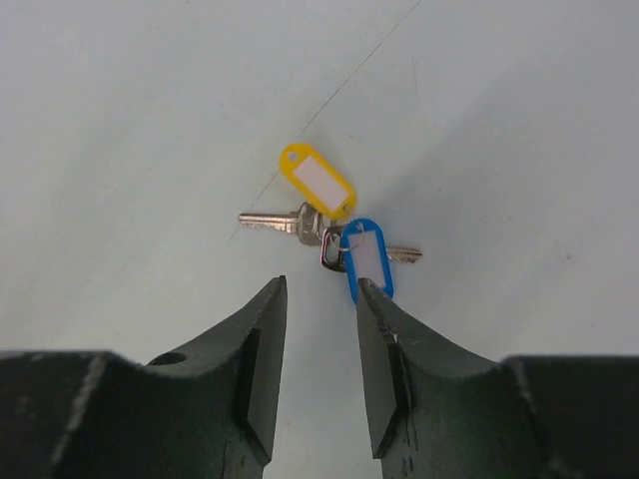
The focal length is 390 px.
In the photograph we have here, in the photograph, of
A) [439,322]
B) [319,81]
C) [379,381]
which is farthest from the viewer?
[319,81]

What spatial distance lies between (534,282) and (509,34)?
0.491ft

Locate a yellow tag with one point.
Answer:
[318, 181]

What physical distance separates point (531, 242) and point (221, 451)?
0.666ft

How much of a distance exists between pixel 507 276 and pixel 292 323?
4.72 inches

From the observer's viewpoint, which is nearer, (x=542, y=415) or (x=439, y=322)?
(x=542, y=415)

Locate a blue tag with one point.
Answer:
(367, 257)

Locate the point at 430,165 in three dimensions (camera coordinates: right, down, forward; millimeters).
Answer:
(61, -44, 222)

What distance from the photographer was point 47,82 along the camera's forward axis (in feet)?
0.761

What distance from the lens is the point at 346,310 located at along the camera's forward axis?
8.28 inches

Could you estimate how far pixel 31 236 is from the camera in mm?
218

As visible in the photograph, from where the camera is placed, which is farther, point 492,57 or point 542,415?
point 492,57

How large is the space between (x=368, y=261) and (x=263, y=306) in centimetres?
10.4

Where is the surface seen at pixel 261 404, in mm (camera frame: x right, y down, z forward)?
(-14, 37, 88)

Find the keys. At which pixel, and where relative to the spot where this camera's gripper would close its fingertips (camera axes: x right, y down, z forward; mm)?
(300, 221), offset (-12, -28, 68)

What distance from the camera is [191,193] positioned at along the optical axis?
8.70 inches

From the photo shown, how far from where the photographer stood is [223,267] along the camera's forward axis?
0.703 feet

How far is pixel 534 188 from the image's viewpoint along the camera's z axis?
21.9 cm

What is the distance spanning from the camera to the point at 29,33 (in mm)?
237

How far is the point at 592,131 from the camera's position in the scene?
224 mm
